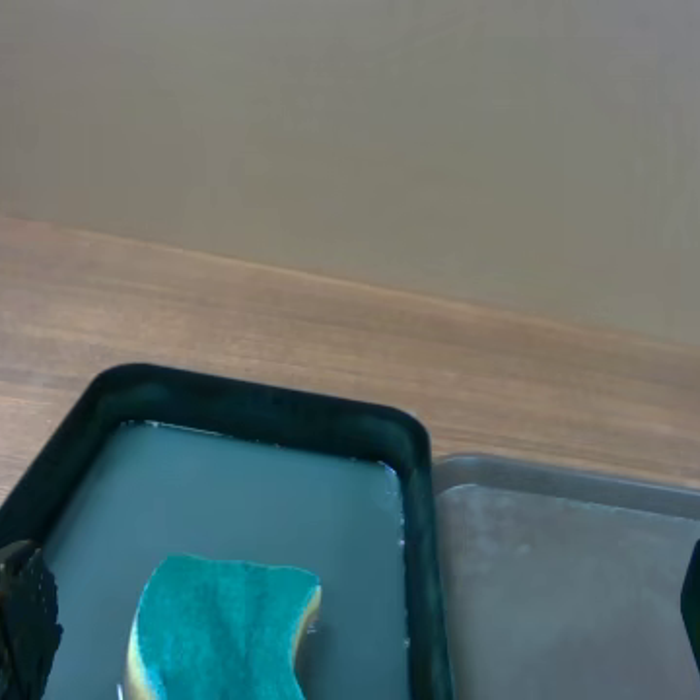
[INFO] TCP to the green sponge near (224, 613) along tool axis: 101 mm
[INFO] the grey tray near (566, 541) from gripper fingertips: 295 mm
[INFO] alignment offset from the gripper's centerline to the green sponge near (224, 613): 56 mm to the left / 124 mm down
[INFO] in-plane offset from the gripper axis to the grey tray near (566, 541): 111 mm to the right / 182 mm down
